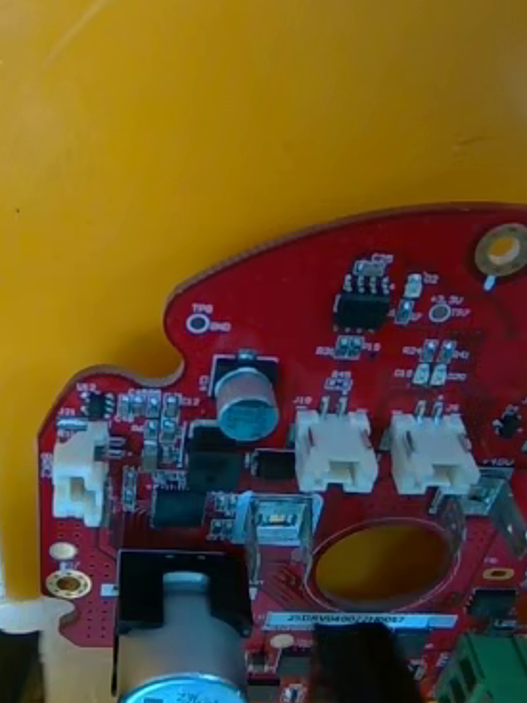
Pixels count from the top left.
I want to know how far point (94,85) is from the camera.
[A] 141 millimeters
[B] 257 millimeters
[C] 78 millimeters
[C]
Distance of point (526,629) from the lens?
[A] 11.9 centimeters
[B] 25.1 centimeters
[A]
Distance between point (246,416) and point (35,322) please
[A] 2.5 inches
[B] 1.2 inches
[B]
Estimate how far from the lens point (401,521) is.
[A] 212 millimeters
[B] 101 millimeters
[B]
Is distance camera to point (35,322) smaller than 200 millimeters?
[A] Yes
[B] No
[A]
